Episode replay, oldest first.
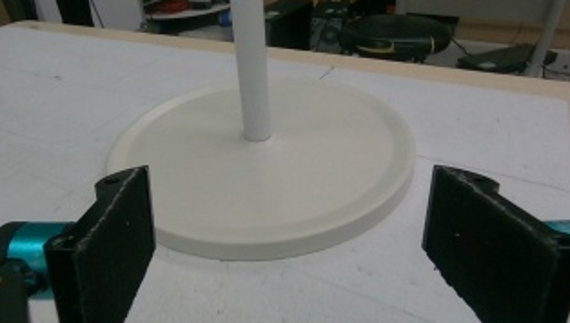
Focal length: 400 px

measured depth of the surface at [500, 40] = 2.2 m
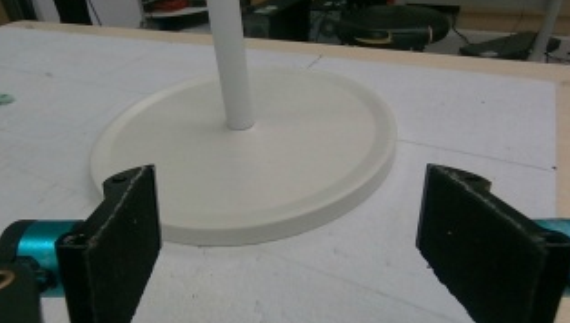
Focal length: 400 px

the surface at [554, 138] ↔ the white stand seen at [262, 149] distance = 0.2 m
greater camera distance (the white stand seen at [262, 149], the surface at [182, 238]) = the white stand seen at [262, 149]
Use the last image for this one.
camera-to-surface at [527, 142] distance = 0.3 m
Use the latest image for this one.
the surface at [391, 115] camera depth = 0.3 m
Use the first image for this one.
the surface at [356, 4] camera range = 2.4 m
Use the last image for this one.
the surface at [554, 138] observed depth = 0.3 m
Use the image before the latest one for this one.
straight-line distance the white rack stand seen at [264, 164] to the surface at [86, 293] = 0.2 m
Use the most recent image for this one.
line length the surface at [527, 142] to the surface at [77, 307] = 0.3 m
